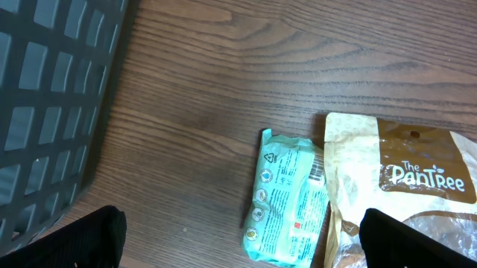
fingertip-to-teal packet @ 285,217 lateral offset: 44 mm right.
approach-axis distance from the fingertips to the teal packet @ 285,217: 98 mm.
tool tip to the barcode @ 317,173: 151 mm.
end effector lateral offset to the tan Pantree snack bag @ 401,171: 130 mm right.
